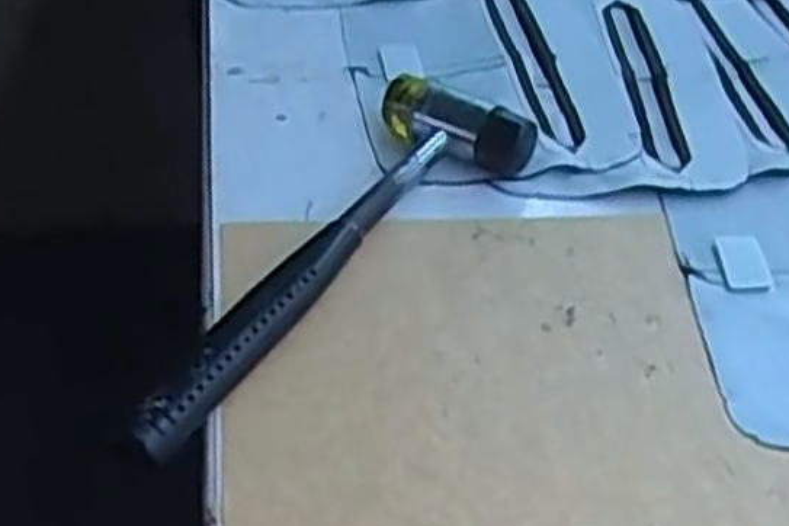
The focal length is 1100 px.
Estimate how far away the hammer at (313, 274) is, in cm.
44.0
